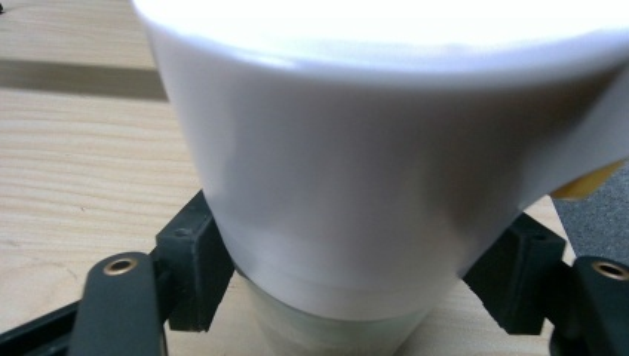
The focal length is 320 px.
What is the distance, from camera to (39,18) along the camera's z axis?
340 mm

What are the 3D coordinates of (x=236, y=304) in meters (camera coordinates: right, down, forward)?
(-0.035, 0.057, 0.144)

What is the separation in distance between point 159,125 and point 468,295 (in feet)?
0.711

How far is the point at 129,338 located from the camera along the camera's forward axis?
1.90 inches

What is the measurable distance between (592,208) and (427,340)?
108.4 centimetres

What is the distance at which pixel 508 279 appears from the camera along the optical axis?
73 millimetres

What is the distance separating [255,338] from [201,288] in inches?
3.02

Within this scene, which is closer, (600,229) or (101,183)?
(101,183)

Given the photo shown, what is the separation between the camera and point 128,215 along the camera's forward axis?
0.577ft

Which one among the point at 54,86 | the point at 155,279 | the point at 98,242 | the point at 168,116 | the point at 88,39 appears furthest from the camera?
the point at 88,39

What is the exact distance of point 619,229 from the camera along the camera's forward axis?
2.871ft

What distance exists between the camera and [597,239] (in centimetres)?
85.8

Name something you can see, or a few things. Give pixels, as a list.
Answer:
- cup (371, 162)

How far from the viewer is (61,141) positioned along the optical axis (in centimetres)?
21.6

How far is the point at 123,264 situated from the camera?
6.6cm

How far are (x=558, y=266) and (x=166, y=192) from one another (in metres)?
0.182

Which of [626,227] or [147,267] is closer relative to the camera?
[147,267]

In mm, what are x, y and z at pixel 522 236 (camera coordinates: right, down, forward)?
(45, 13, 69)
